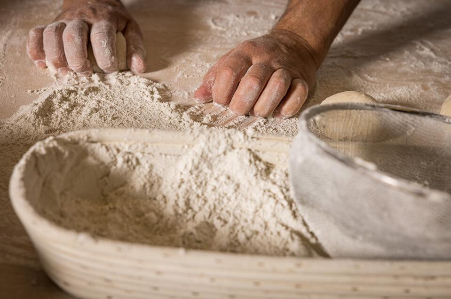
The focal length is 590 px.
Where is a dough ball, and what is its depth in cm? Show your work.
Location: (352, 120)
Endpoints: (316, 116), (388, 130)
Span in pixels = √((388 - 316)² + (130 - 116)²) = 73 px
True span ≈ 7.5 cm
Distance from the camera = focal length · true span / span in pixels = 590 · 7.5 / 73 = 60.6 cm
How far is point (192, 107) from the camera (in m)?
0.78
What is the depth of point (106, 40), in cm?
79.5
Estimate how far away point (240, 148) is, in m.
0.59
